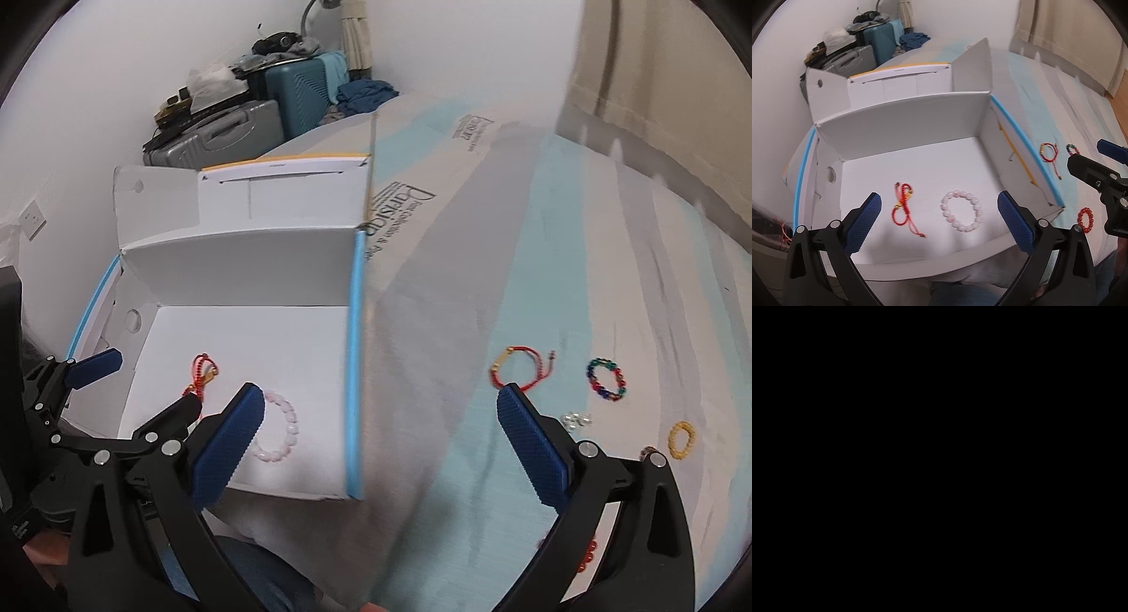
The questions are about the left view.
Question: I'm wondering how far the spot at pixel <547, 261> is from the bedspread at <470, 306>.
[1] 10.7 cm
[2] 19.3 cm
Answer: 2

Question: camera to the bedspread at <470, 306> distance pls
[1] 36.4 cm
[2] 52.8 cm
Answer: 1

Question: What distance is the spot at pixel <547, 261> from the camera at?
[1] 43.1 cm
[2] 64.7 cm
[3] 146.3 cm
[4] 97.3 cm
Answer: 1

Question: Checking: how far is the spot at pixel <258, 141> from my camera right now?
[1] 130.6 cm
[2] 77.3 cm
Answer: 2

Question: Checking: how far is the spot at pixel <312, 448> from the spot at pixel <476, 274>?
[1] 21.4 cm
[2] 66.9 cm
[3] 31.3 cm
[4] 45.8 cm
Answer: 3

